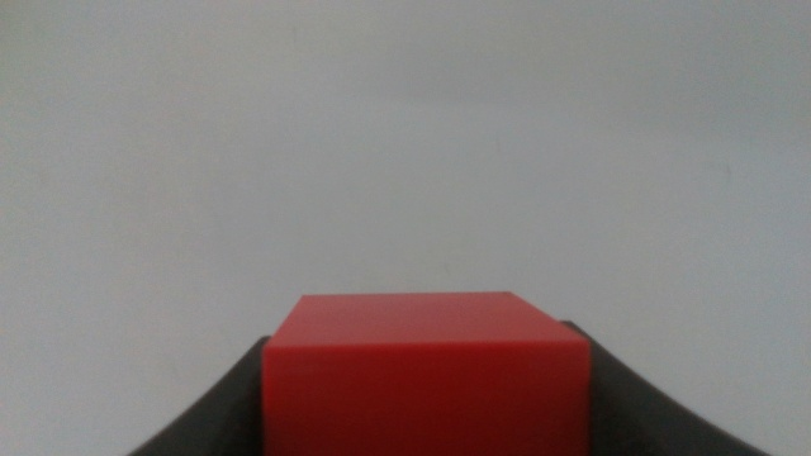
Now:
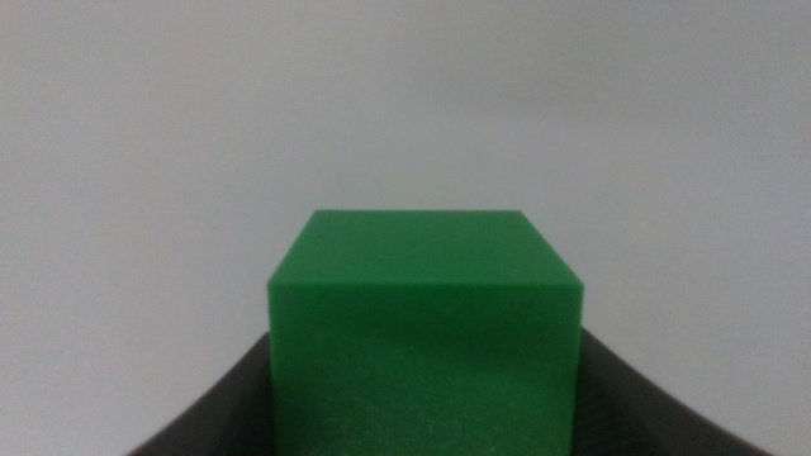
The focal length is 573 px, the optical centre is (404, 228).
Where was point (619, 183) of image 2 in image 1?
[135, 57]
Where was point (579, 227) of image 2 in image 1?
[101, 94]
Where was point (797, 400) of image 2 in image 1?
[312, 257]
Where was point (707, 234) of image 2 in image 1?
[220, 105]
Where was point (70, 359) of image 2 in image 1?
out of view
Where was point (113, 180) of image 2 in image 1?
out of view
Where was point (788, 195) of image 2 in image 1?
[290, 73]
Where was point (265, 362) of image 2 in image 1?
on the gripper
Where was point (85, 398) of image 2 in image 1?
out of view
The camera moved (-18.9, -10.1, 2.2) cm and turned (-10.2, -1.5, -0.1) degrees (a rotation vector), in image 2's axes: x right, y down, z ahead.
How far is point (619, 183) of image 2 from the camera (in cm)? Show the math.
In image 1: (135, 57)
Lens distortion: small
Corrected for the turn = (135, 57) rotated by (10.2, 1.5, 0.1) degrees = (135, -59)
Parallax in x = 135 − 619 = -484 px
Pixels from centre = 135 − 404 = -269 px
Depth = (focal length × move right − pixels from centre × move ahead) / parallax = (573 × (-18.9) − (-269) × 2.2) / (-484) = (-10829.7 − (-591.8)) / (-484) = -10237.9 / (-484) = 21.2 cm
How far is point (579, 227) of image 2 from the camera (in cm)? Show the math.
In image 1: (101, 94)
Lens distortion: small
Corrected for the turn = (101, 94) rotated by (10.2, 1.5, 0.1) degrees = (103, -17)
Parallax in x = 103 − 579 = -476 px
Pixels from centre = 103 − 404 = -301 px
Depth = (focal length × move right − pixels from centre × move ahead) / parallax = (573 × (-18.9) − (-301) × 2.2) / (-476) = (-10829.7 − (-662.2)) / (-476) = -10167.5 / (-476) = 21.4 cm
